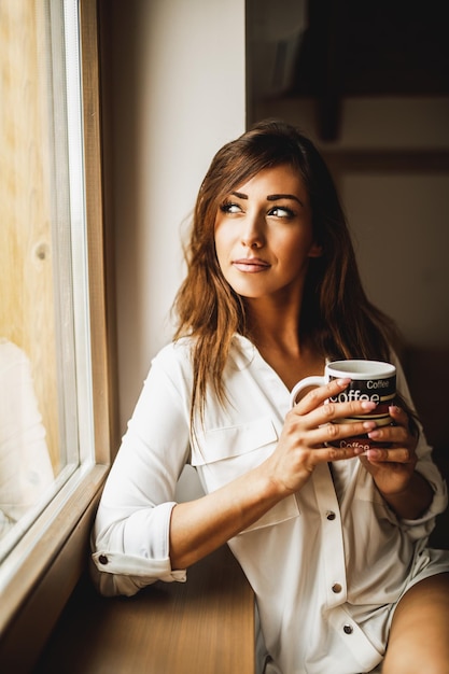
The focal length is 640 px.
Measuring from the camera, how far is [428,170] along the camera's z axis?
214 centimetres

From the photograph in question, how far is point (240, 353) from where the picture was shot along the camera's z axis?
121 cm

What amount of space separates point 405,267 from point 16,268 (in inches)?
62.0

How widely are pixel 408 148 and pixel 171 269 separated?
1.16 meters

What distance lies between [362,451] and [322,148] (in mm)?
1443

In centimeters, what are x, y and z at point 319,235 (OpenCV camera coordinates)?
(19, -21, 128)

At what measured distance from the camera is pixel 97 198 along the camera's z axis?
4.00 ft

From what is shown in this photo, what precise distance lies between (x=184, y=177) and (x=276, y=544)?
2.50 feet

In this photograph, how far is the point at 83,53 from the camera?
119 centimetres

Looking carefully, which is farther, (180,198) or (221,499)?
(180,198)

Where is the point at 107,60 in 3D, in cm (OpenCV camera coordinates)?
(-24, -55, 128)

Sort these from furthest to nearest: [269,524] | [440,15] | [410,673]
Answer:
[440,15], [269,524], [410,673]

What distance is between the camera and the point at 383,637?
108 centimetres

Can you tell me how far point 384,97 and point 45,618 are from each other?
1877 mm

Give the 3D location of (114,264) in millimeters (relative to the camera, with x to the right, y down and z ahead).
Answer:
(-235, -155, 1357)

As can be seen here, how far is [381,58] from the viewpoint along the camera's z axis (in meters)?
2.09

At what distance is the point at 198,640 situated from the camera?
977mm

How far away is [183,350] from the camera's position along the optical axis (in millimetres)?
1175

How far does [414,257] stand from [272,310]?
3.48 ft

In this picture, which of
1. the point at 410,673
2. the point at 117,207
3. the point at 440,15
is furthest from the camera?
the point at 440,15

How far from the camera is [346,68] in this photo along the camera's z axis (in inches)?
82.7

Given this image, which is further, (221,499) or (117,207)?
(117,207)

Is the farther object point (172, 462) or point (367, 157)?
point (367, 157)
